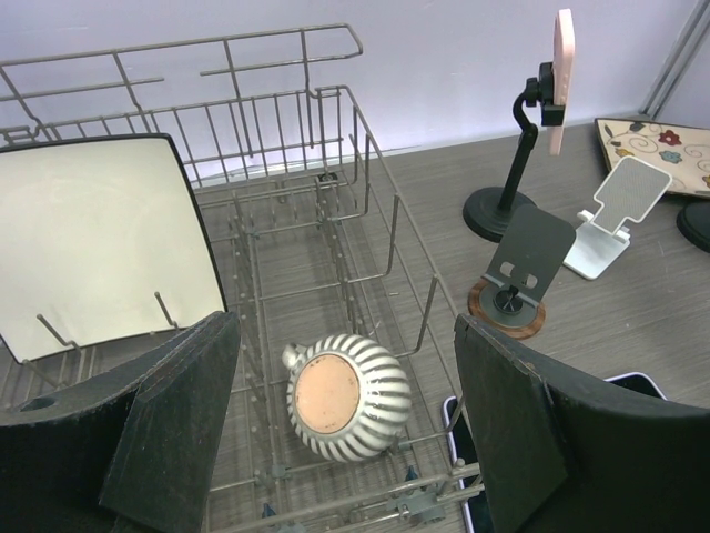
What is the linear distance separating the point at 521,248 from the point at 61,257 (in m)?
0.446

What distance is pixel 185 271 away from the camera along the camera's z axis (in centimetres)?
41.8

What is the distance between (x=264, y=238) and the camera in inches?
23.90

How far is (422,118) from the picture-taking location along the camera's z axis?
766 millimetres

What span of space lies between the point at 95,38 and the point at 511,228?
55.1 centimetres

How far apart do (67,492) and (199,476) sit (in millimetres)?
52

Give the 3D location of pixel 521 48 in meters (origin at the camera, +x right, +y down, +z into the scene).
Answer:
(0.276, -0.367, 0.719)

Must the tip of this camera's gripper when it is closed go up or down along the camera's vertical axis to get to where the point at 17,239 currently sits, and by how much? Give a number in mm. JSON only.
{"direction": "up", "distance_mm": 43}

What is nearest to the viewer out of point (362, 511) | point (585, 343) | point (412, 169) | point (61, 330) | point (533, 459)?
point (533, 459)

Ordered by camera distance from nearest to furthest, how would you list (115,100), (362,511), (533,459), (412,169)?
1. (533,459)
2. (362,511)
3. (115,100)
4. (412,169)

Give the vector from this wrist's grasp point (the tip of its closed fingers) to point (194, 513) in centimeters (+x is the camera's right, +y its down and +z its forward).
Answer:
(-3.7, 4.2, -4.3)

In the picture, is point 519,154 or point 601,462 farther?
point 519,154

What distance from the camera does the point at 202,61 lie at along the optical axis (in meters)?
0.590

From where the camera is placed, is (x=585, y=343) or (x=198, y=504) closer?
(x=198, y=504)

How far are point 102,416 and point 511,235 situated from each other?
0.457 meters

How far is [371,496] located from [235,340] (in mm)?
158

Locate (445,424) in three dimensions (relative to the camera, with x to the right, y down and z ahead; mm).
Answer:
(90, 157, 437)

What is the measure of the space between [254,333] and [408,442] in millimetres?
215

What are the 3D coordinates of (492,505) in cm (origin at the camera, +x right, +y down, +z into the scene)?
(3.5, 6.1, 11.0)

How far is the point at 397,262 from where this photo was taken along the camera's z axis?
23.07 inches

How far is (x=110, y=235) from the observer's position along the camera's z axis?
1.244 ft

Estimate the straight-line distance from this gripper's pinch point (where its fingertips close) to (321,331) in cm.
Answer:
36.9

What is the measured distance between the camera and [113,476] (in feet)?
0.230

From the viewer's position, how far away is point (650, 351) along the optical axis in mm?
501

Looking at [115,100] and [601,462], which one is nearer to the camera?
[601,462]

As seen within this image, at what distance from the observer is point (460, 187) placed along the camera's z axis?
0.690m

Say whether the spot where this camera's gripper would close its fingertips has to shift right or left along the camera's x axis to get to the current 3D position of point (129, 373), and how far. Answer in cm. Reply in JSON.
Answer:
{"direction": "left", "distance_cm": 4.4}
